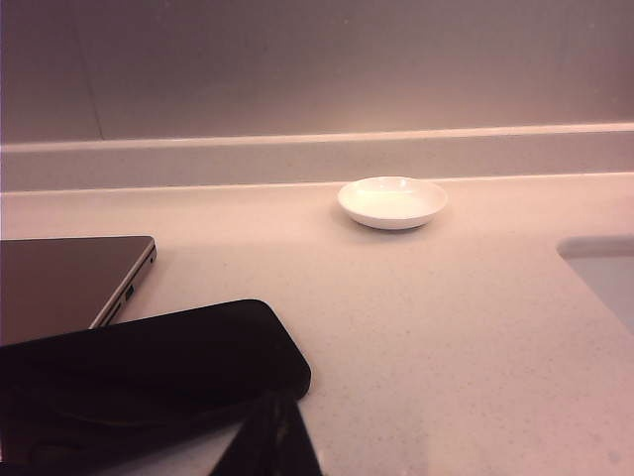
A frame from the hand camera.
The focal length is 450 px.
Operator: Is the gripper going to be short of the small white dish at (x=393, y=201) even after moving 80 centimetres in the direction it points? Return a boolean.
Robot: false
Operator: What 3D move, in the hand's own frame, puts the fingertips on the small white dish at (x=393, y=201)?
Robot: Measured from the fingertips in the gripper's frame, the small white dish at (x=393, y=201) lies 7.3 centimetres right, 12.3 centimetres down and 33.9 centimetres forward.
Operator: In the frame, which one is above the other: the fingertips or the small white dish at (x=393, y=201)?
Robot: In the frame, the small white dish at (x=393, y=201) is above the fingertips.
